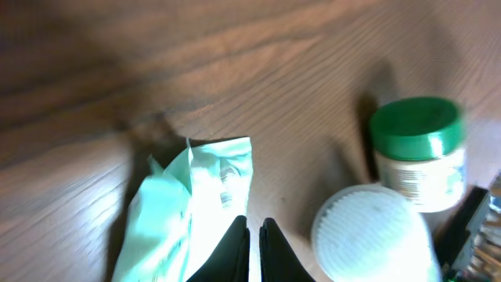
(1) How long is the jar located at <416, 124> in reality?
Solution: 0.097 metres
